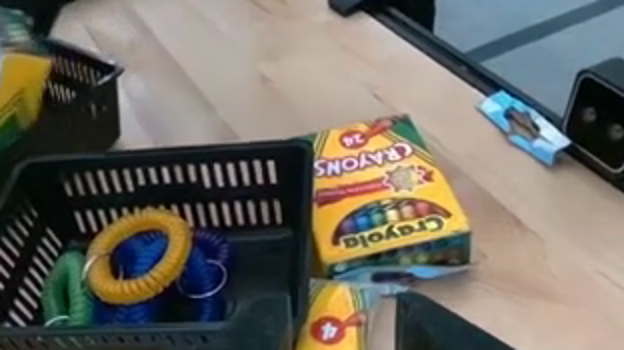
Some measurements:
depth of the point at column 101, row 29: 0.6 m
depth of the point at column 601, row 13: 2.0 m
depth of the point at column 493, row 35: 2.0 m
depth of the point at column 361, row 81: 0.5 m
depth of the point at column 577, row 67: 1.8 m
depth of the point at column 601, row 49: 1.9 m
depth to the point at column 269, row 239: 0.3 m
